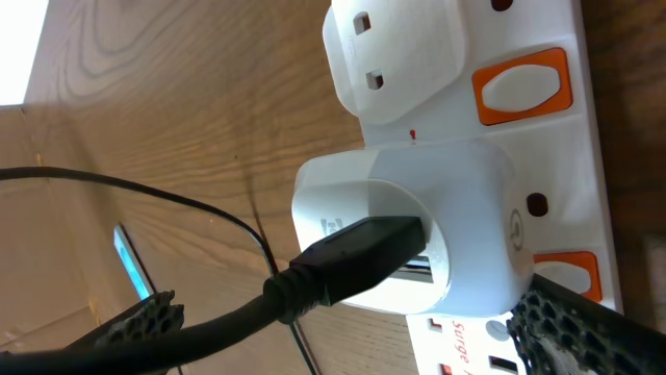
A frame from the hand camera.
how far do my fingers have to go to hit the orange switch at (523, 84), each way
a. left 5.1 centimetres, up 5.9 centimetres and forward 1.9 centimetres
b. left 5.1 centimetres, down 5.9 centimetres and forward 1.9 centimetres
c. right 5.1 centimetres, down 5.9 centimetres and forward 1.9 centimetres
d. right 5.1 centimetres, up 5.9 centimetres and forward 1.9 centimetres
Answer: d. right 5.1 centimetres, up 5.9 centimetres and forward 1.9 centimetres
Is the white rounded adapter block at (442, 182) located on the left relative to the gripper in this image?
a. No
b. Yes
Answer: a. No
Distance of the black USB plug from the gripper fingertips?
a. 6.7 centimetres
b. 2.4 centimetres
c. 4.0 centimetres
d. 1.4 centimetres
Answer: c. 4.0 centimetres
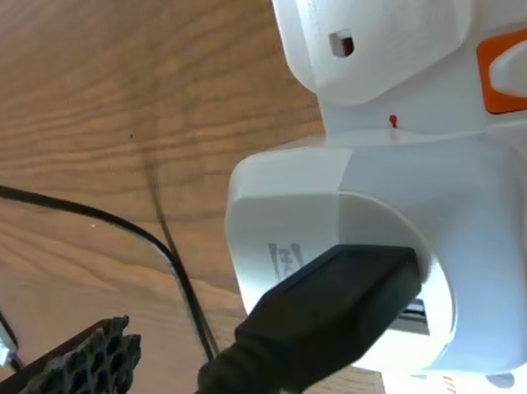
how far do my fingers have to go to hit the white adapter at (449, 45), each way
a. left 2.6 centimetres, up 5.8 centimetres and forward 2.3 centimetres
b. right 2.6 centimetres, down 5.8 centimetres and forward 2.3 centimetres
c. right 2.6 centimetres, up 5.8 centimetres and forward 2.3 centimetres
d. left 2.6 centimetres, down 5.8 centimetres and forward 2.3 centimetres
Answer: c. right 2.6 centimetres, up 5.8 centimetres and forward 2.3 centimetres
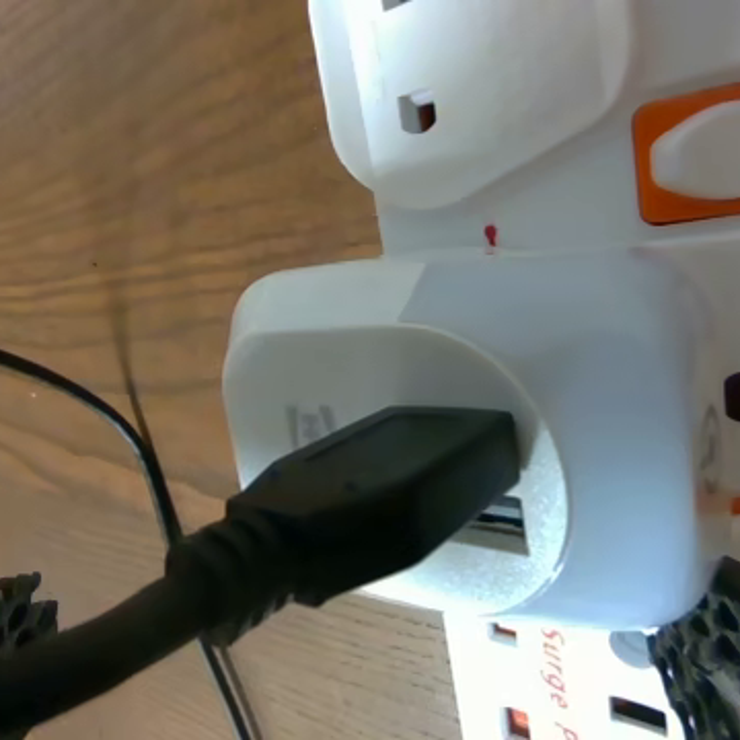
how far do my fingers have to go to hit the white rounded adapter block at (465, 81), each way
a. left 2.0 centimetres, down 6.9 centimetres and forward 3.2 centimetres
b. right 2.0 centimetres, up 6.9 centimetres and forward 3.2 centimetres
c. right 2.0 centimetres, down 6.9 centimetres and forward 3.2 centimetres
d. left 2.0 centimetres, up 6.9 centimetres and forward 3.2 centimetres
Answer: b. right 2.0 centimetres, up 6.9 centimetres and forward 3.2 centimetres
